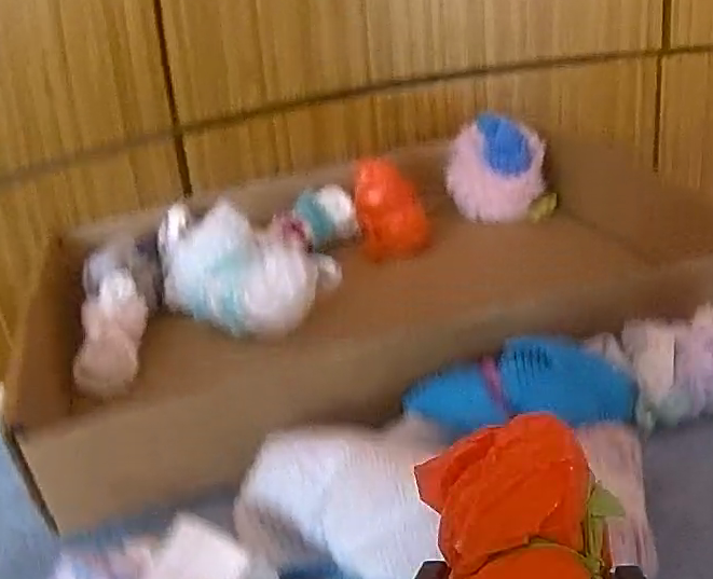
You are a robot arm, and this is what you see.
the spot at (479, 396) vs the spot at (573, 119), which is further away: Depth comparison of the spot at (479, 396) and the spot at (573, 119): the farther is the spot at (573, 119).
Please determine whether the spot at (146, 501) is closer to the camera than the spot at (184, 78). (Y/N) Y
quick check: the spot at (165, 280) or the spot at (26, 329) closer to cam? Of the spot at (165, 280) and the spot at (26, 329), the shallower in depth is the spot at (26, 329).
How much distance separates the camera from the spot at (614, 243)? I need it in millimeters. The distance between the camera and the spot at (614, 243) comes out to 429 mm.
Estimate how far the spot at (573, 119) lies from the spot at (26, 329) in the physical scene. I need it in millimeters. Straight-line distance, the spot at (26, 329) to the spot at (573, 119): 375 mm.
